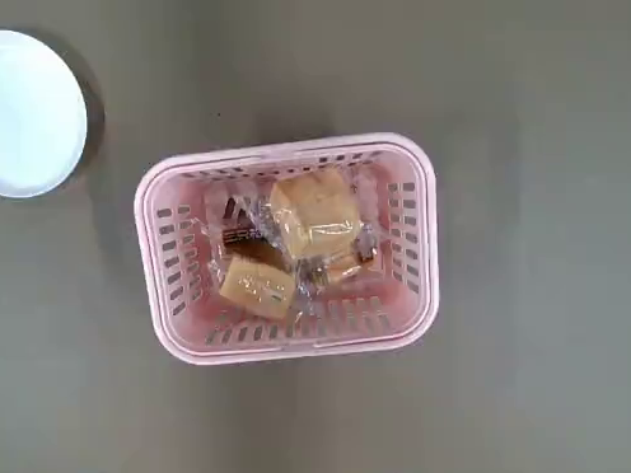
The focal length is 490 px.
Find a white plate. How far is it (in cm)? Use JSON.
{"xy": [8, 98], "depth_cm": 58.3}
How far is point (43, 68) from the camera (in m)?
0.570
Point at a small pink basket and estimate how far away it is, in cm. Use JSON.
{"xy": [197, 324], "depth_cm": 55.3}
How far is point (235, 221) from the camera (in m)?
0.606
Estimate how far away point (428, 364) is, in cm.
63.2
